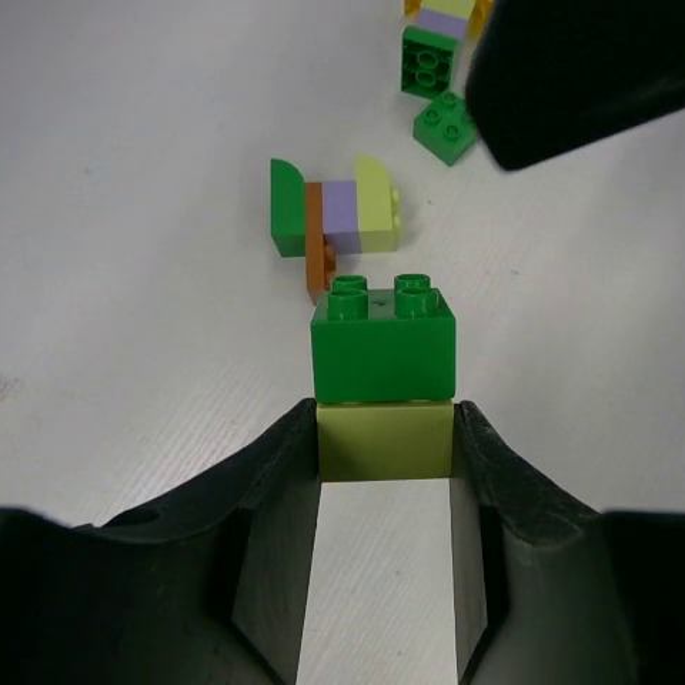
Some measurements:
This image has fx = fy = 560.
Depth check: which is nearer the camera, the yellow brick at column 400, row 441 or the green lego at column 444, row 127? the yellow brick
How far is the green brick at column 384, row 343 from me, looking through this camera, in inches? 4.7 inches
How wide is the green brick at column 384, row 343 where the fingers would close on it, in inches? 1.2 inches
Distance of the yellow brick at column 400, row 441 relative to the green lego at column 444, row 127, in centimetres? 25.5 centimetres
